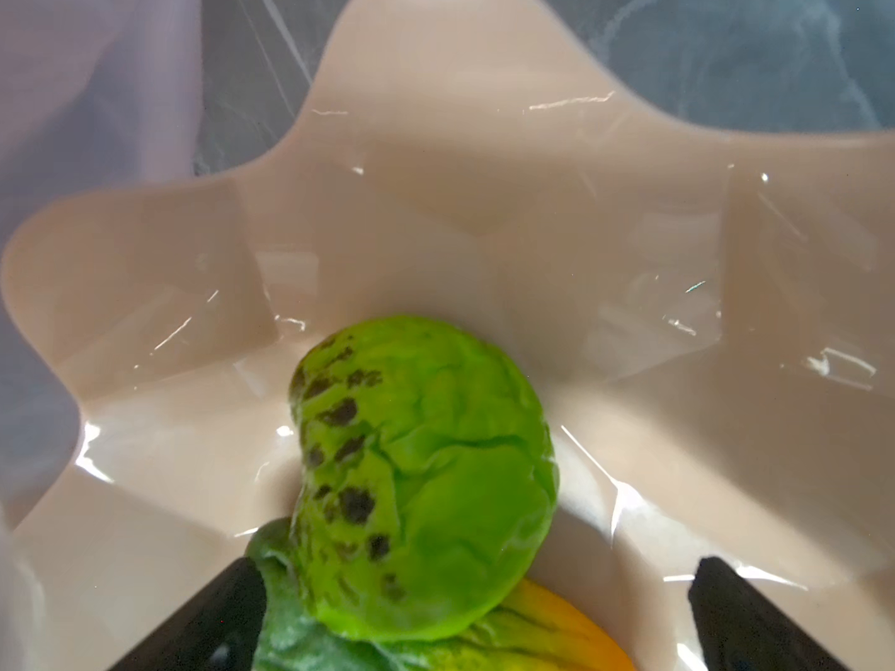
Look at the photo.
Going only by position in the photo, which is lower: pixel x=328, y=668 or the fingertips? Pixel x=328, y=668.
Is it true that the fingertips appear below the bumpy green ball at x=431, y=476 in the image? Yep.
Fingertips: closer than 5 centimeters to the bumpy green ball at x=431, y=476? Yep.
